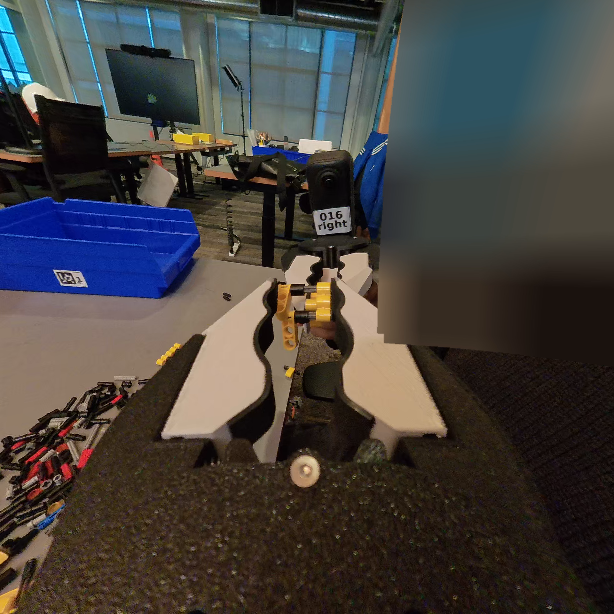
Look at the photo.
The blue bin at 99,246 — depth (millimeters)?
That's 376 millimeters.
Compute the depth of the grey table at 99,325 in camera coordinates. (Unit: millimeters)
Its depth is about 376 millimeters.
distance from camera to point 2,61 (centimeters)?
Depth: 469.0 centimeters.
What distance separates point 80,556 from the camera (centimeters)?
Depth: 4.4 centimeters.
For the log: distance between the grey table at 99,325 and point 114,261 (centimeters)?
I get 9.9 centimeters.
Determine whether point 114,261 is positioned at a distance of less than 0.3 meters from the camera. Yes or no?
No.
